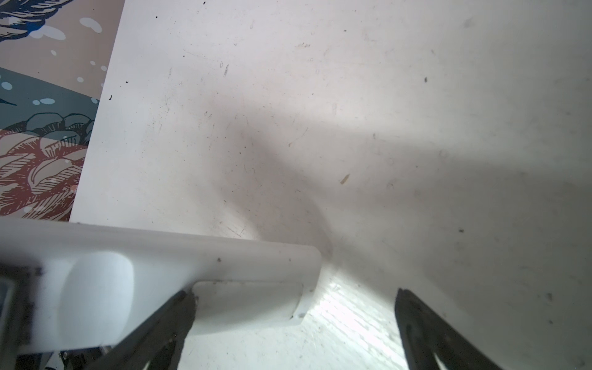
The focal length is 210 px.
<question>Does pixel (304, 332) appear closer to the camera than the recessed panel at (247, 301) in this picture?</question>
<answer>No</answer>
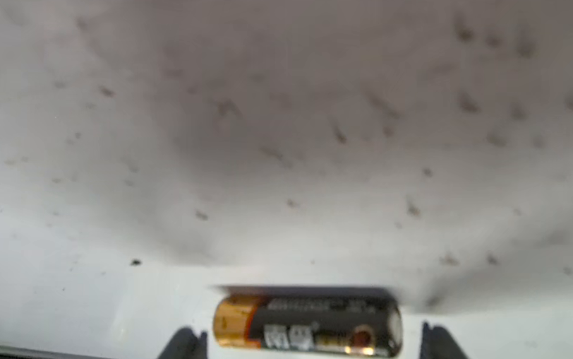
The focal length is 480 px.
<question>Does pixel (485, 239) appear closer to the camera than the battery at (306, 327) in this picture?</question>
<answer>Yes</answer>
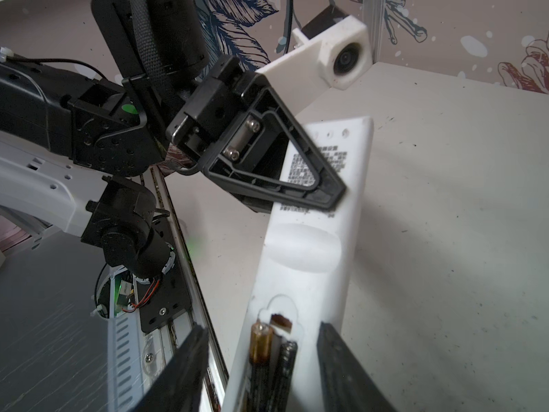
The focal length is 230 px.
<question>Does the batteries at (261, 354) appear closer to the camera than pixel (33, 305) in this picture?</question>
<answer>Yes</answer>
